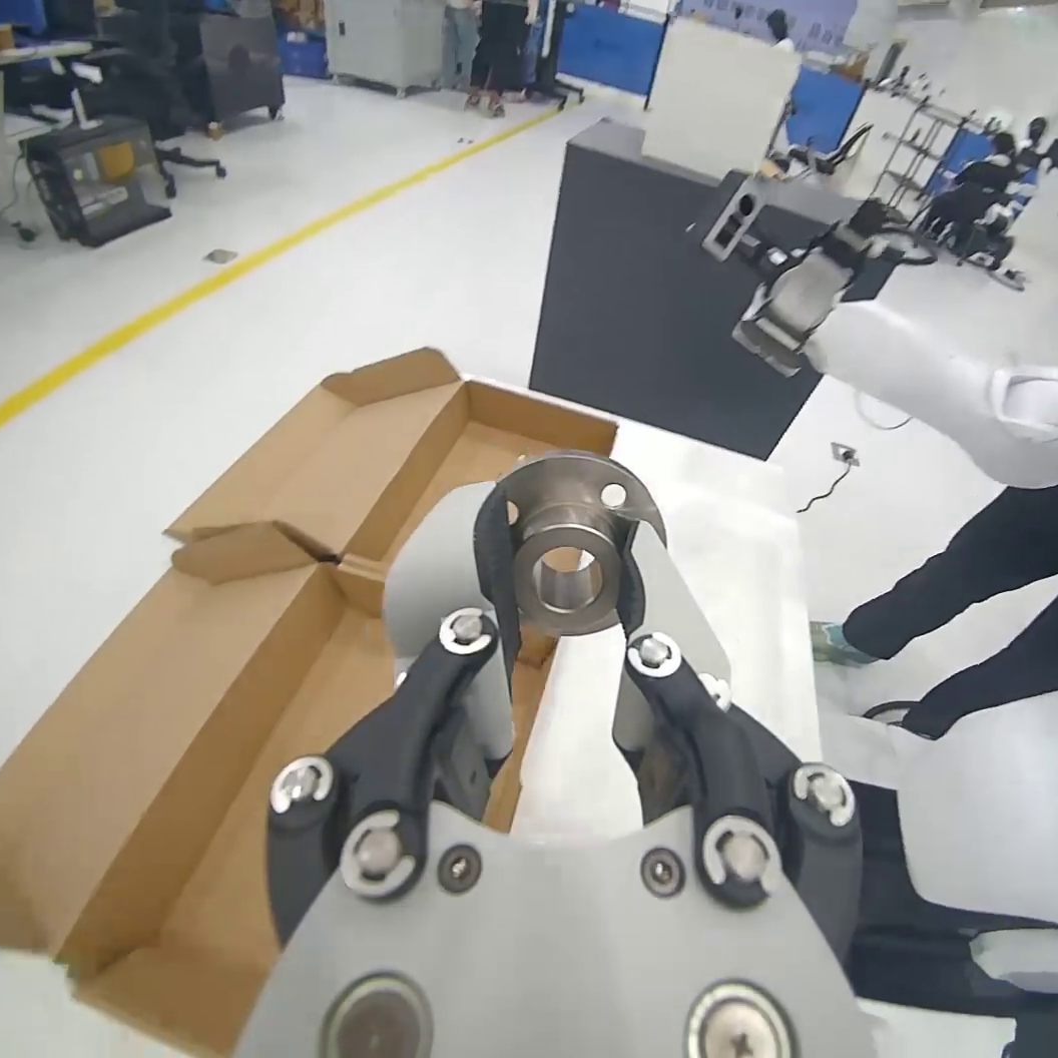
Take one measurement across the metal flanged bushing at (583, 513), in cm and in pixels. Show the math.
Actual span ≈ 5.0 cm
Edges: (574, 452), (600, 629)
Span in the image = sqrt((600 - 574)^2 + (629 - 452)^2) = 179 px
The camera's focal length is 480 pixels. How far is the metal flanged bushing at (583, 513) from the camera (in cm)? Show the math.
Distance from the camera = focal length * actual span / span in the image = 480 * 5.0 / 179 = 13.4 cm
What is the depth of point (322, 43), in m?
4.310
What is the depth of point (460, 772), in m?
0.083
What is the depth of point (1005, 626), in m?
1.623
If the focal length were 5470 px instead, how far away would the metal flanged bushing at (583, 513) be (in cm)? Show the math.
Distance from the camera = focal length * actual span / span in the image = 5470 * 5.0 / 179 = 152.8 cm
